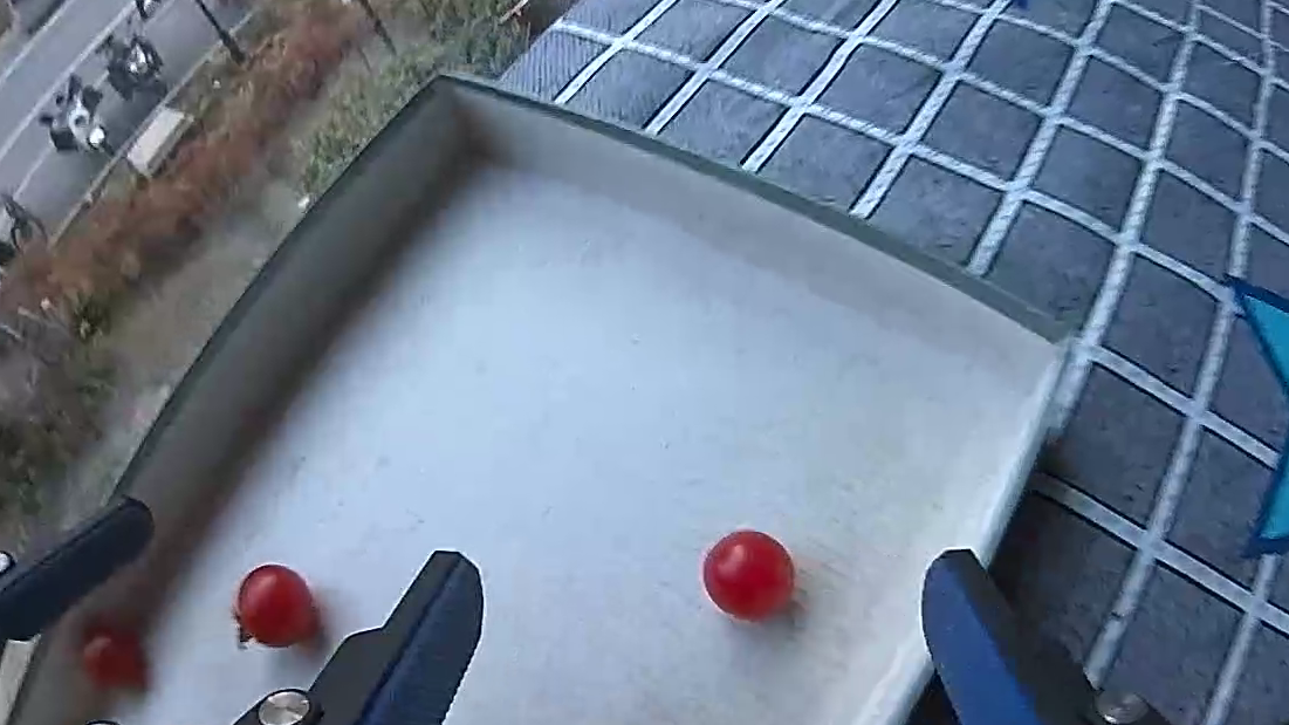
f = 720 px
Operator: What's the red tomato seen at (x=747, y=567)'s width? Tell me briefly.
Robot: Close to 2.0 centimeters.
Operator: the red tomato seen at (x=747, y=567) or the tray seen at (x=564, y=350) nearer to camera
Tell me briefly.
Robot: It looks like the red tomato is nearer.
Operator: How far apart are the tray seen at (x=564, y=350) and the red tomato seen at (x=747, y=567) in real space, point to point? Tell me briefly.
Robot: About 8.4 centimeters apart.
